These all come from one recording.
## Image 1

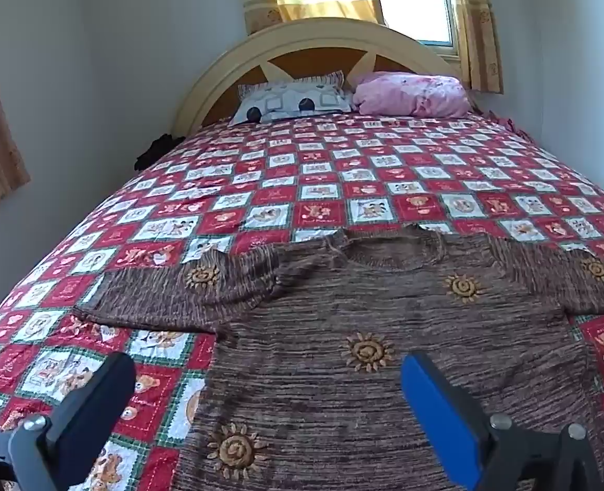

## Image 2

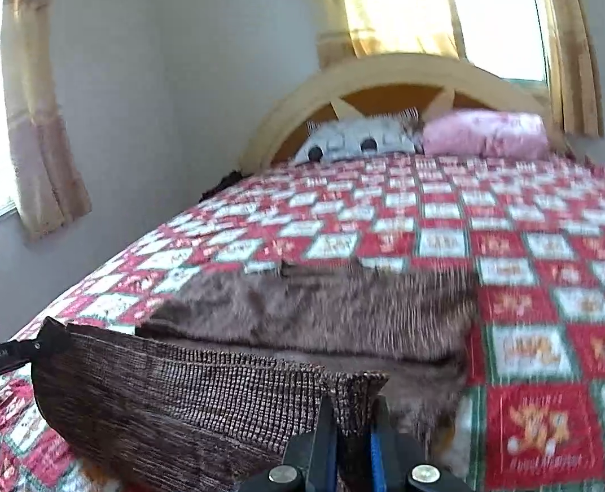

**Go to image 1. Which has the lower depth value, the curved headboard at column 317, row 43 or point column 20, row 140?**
Of the two, the curved headboard at column 317, row 43 and point column 20, row 140, the one nearest the camera is point column 20, row 140.

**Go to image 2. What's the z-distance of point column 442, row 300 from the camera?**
The depth of point column 442, row 300 is 13.8 inches.

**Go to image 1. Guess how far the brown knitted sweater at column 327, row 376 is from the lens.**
Looking through the camera, the brown knitted sweater at column 327, row 376 is about 11.2 inches away.

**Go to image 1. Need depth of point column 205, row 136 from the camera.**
Along the camera's viewing axis, point column 205, row 136 is 57.1 inches out.

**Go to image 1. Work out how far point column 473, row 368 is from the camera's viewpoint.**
The picture puts point column 473, row 368 at a depth of 10.1 inches.

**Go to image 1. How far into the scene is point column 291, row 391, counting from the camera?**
The z-distance from the camera to point column 291, row 391 is 10.7 inches.

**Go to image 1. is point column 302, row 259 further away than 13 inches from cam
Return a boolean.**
true

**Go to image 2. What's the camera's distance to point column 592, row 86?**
Point column 592, row 86 sits 46.0 inches from the camera.

